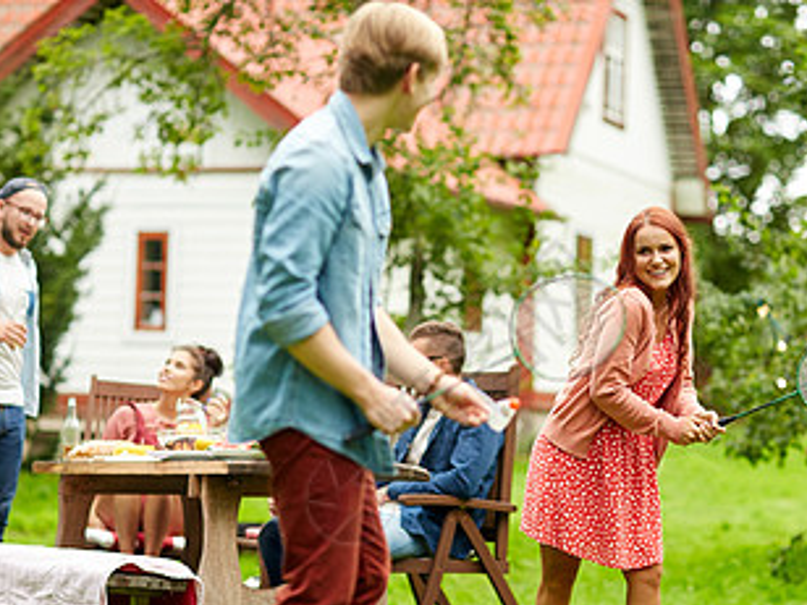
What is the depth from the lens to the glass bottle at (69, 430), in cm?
677.0
